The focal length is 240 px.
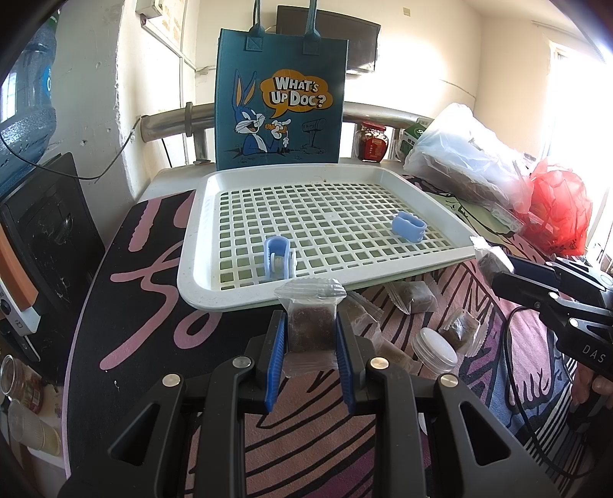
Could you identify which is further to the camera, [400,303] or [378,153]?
[378,153]

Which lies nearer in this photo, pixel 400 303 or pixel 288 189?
pixel 400 303

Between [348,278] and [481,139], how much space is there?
17.95 inches

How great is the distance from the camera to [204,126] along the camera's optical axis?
0.421 m

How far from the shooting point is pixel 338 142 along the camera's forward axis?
450mm

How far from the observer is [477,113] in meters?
1.667

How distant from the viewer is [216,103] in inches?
12.93

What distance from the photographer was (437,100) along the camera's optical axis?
1550mm

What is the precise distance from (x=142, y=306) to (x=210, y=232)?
0.347ft

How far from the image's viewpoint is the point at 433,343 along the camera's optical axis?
133 mm

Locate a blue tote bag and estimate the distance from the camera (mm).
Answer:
[281,103], 383 mm

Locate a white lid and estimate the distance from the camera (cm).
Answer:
(436, 344), 13.4 cm

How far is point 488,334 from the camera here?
0.538 ft

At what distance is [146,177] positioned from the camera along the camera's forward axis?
408 millimetres

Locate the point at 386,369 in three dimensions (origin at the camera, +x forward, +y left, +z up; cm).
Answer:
(7.2, -2.8, -3.9)

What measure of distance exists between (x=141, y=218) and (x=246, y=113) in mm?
264

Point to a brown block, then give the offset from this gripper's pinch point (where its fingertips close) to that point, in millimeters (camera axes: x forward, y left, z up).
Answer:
(310, 325), offset (-19, -1, 1)

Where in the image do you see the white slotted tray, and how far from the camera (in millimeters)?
[326,213], 285 millimeters

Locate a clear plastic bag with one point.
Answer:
[467, 153]

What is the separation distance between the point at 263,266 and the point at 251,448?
146 mm

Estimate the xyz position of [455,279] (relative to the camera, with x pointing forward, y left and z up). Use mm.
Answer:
(223, -163, -24)

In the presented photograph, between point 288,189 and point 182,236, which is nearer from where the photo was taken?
point 182,236
